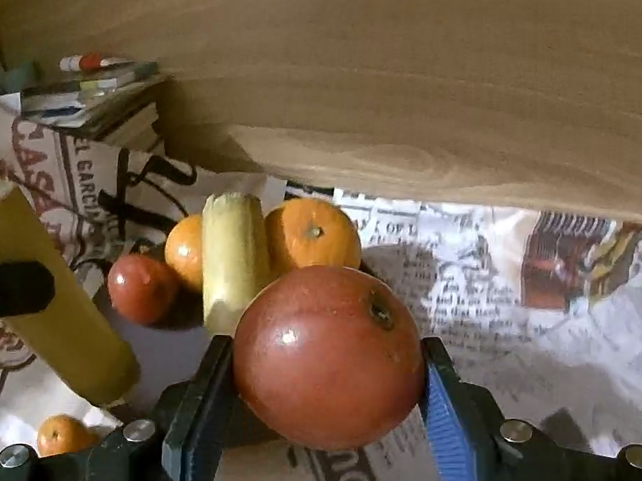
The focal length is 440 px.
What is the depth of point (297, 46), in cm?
30.2
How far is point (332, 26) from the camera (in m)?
0.283
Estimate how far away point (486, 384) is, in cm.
22.5
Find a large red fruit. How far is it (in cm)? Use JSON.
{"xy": [330, 368], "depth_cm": 9.4}
